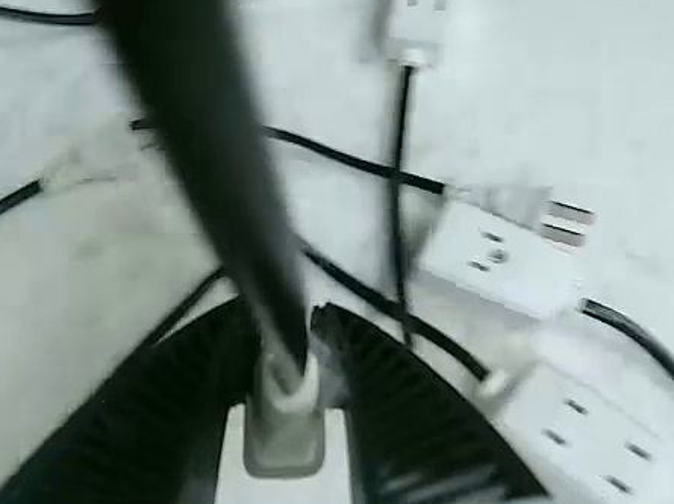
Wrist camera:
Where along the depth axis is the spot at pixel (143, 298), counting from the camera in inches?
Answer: Approx. 9.7 inches.
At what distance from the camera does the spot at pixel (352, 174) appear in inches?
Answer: Approx. 10.5 inches.
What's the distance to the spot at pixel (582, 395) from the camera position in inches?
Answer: Approx. 9.1 inches.
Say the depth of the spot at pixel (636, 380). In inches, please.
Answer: Approx. 9.2 inches.
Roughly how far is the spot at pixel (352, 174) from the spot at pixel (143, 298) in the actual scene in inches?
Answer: Approx. 3.6 inches.
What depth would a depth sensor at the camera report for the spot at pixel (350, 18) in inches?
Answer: Approx. 11.8 inches.
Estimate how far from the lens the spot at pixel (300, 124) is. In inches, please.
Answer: Approx. 10.9 inches.
